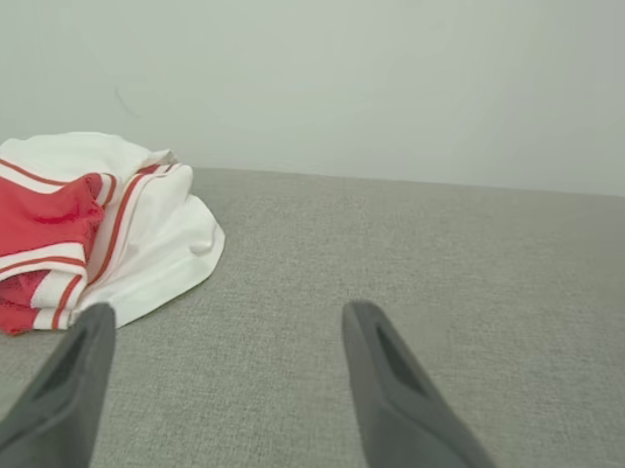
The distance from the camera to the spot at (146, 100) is 26.4in.
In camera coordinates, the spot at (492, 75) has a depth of 25.0in.
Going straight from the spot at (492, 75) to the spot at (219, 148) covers 12.0in.
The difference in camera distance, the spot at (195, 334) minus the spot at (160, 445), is 2.4in.
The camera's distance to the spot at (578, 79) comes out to 24.8in.
